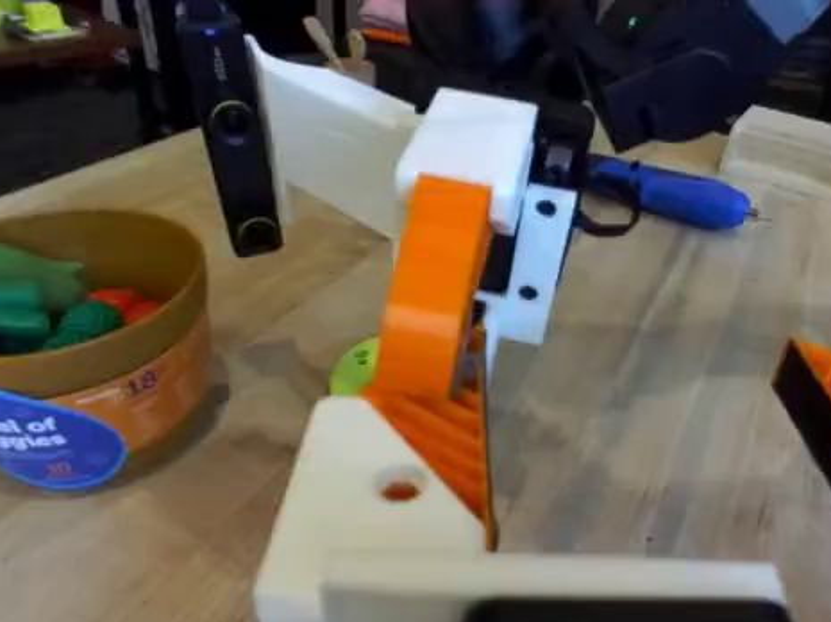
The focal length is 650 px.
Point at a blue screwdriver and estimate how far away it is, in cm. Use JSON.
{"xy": [690, 199], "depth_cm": 64.5}
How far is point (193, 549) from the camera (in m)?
0.31
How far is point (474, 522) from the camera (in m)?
0.10
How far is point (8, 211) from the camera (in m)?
0.55
